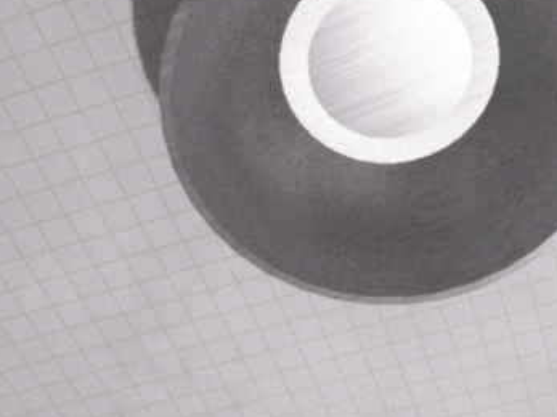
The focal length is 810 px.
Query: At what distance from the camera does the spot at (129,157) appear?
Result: 276 millimetres
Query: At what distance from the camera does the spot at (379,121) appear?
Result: 259 millimetres
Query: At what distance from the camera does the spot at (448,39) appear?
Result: 243 millimetres
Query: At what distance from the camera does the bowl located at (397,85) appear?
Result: 252 millimetres
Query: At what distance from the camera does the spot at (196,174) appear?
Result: 233 millimetres
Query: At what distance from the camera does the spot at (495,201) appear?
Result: 251 millimetres
